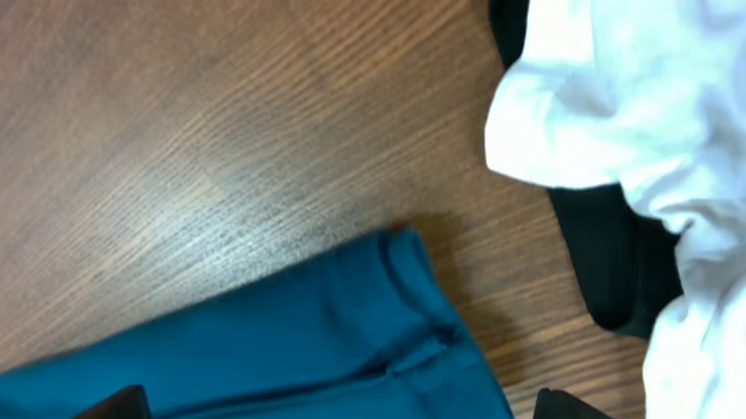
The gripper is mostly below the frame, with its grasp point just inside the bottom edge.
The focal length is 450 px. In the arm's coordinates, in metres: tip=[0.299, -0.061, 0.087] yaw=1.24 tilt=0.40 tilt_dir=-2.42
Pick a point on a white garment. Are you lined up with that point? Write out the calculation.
White garment: at (645, 102)
Spot straight below the gripper: (433, 281)
Gap right in the image: about 0.058 m
Gap up in the image: about 0.065 m
Image right, in the arm's axes = (cos(yaw), sin(yaw)) = (cos(1.24), sin(1.24)) = (0.325, 0.946)
Image up, in the arm's axes = (-sin(yaw), cos(yaw)) = (-0.946, 0.325)
Move = gap right * image right + gap up * image up = 0.058 * (0.325, 0.946) + 0.065 * (-0.946, 0.325) = (-0.043, 0.076) m
Target = tip + move = (0.299, -0.061) + (-0.043, 0.076) = (0.256, 0.015) m
Length of the move = sqrt((-0.043)^2 + 0.076^2) = 0.087 m
Lined up (within 0.02 m)? 0.087 >= 0.02, so no
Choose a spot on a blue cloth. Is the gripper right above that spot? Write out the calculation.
Blue cloth: at (318, 379)
Spot straight below the gripper: (433, 281)
Gap right in the image: about -0.054 m
Gap up in the image: about -0.056 m
Image right, in the arm's axes = (cos(yaw), sin(yaw)) = (cos(1.24), sin(1.24)) = (0.325, 0.946)
Image up, in the arm's axes = (-sin(yaw), cos(yaw)) = (-0.946, 0.325)
Move = gap right * image right + gap up * image up = -0.054 * (0.325, 0.946) + (-0.056) * (-0.946, 0.325) = (0.035, -0.069) m
Target = tip + move = (0.299, -0.061) + (0.035, -0.069) = (0.334, -0.130) m
Length of the move = sqrt(0.035^2 + (-0.069)^2) = 0.077 m
Lined up (within 0.02 m)? 0.077 >= 0.02, so no
